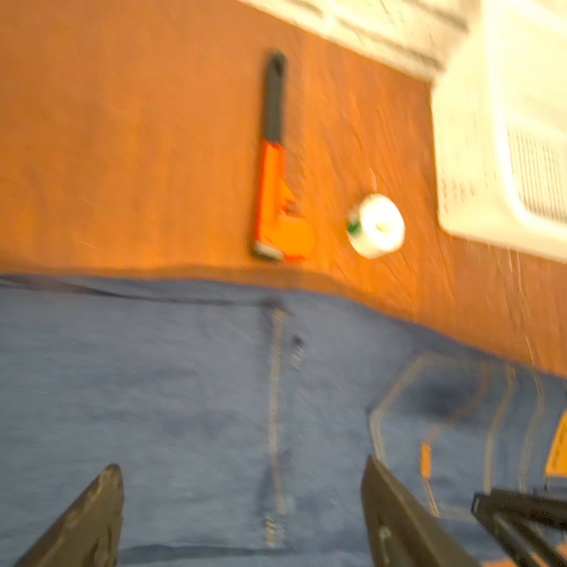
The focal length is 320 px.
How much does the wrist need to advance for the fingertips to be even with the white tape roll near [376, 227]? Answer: 0.277 m.
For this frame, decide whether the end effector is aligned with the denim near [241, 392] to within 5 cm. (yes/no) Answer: No.
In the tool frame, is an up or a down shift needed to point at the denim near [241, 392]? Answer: Down.
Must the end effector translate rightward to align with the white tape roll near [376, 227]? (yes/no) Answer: Yes.
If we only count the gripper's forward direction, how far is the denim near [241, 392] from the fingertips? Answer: 0.151 m.
